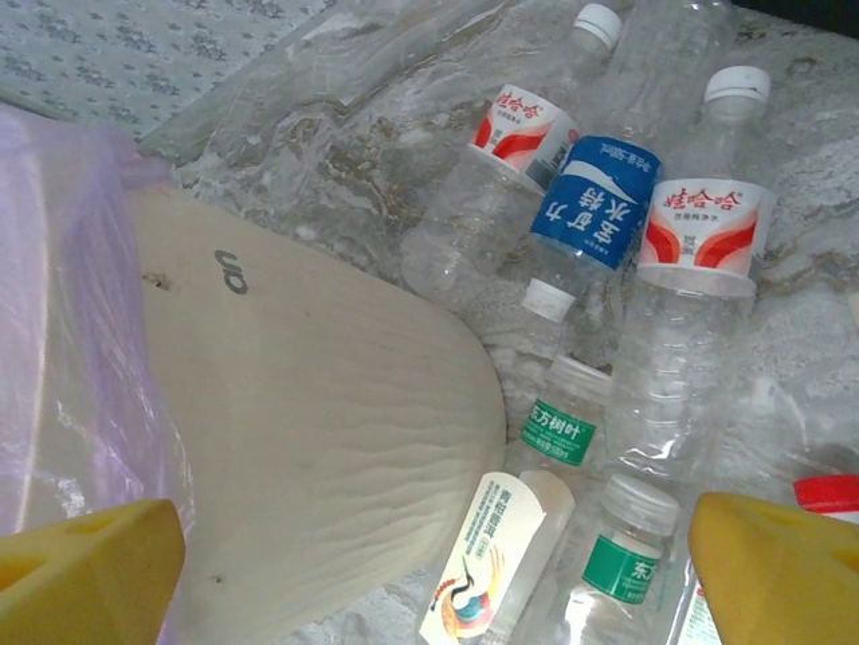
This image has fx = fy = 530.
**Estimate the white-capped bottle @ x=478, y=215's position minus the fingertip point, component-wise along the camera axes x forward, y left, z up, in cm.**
(27.2, -3.2, 11.0)

